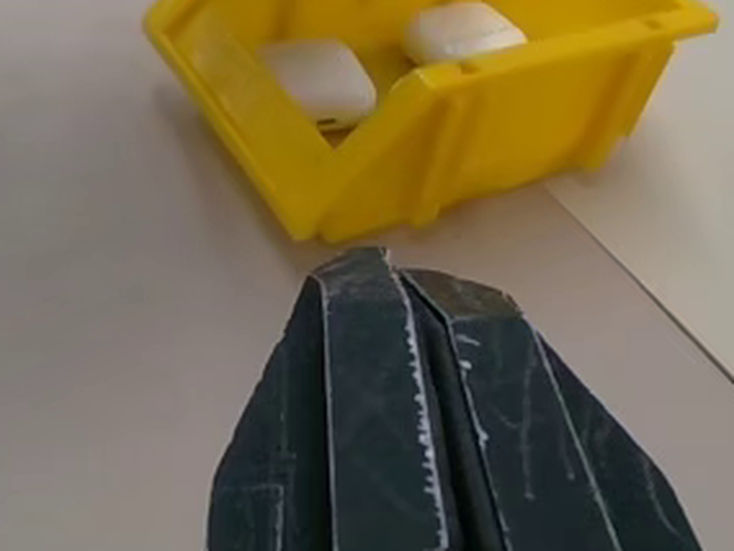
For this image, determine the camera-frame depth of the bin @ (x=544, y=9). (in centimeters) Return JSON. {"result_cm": 43.5}
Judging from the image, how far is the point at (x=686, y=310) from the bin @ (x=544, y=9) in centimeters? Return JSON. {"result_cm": 14.4}
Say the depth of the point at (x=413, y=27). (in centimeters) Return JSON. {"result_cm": 43.7}
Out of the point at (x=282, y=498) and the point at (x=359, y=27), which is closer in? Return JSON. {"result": "point at (x=282, y=498)"}
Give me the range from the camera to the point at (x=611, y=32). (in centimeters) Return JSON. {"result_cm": 36.2}
